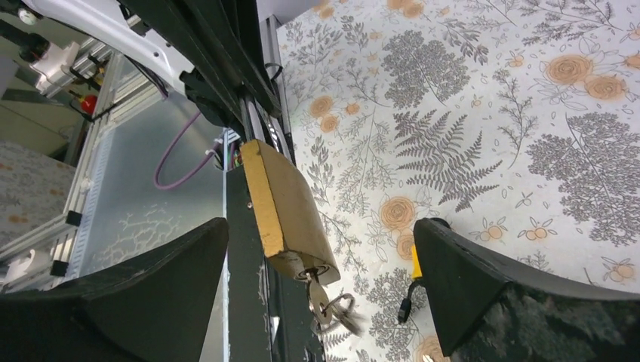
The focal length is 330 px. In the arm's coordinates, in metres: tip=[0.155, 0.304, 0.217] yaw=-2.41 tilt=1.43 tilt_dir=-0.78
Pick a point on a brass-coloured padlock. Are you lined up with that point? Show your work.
Brass-coloured padlock: pixel (296, 246)
Going straight down, the gripper lands at: (321, 224)
Gap right in the image ~ 0.005 m (measured in the arm's xy plane; from this camera angle, the point appears left of the landing spot)
Gap up in the image ~ -0.020 m
Image right, in the arm's axes = (cos(yaw), sin(yaw)) = (cos(-2.41), sin(-2.41)) = (-0.744, -0.668)
Image up, in the arm's axes = (-sin(yaw), cos(yaw)) = (0.668, -0.744)
Move = gap right * image right + gap up * image up = 0.005 * (-0.744, -0.668) + (-0.020) * (0.668, -0.744) = (-0.017, 0.012) m
Target = tip + move = (0.155, 0.304) + (-0.017, 0.012) = (0.138, 0.316) m
Distance to move = sqrt((-0.017)**2 + 0.012**2) = 0.021 m
Lined up (within 0.02 m)? 0.021 >= 0.02, so no
